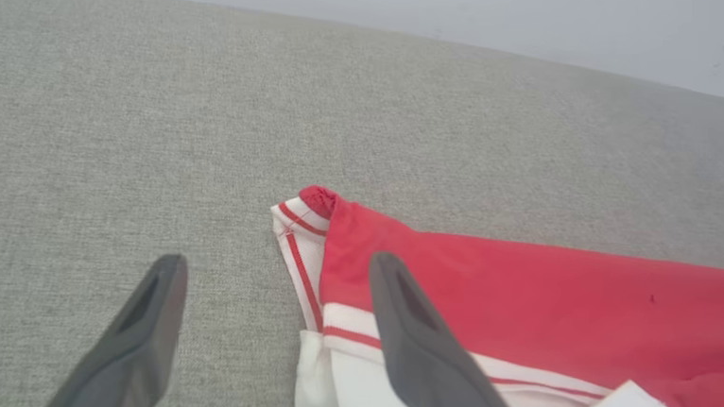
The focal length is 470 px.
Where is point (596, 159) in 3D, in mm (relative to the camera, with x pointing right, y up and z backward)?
(173, 32, -370)

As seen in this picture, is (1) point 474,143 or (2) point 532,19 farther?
(2) point 532,19

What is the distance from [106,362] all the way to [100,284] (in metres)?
0.136

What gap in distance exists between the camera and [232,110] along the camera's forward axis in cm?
28.5

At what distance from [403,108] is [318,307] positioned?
0.184 metres

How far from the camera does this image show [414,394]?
8.0cm

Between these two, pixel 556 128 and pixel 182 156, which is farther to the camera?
pixel 556 128

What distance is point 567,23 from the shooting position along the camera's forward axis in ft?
2.271

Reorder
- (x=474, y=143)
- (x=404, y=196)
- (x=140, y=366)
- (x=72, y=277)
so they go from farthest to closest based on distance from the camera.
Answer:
(x=474, y=143), (x=404, y=196), (x=72, y=277), (x=140, y=366)

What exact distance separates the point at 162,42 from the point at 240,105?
0.300 feet

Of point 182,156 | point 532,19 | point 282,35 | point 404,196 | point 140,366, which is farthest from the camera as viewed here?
point 532,19

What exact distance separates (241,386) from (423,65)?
12.46 inches

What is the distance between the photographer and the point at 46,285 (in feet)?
0.568

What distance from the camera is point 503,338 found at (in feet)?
0.731

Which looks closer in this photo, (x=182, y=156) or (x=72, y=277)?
(x=72, y=277)

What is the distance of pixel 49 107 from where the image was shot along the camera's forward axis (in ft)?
0.798

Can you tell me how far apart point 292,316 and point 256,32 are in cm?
26.2

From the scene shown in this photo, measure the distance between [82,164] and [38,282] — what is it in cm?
7.2

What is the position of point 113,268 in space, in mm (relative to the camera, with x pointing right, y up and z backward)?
(-107, -28, -188)

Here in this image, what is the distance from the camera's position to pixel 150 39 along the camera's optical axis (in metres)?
0.325

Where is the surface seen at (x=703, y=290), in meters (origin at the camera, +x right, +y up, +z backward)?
(0.199, -0.051, -0.291)

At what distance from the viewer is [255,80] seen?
1.040ft

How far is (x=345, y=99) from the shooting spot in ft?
1.087
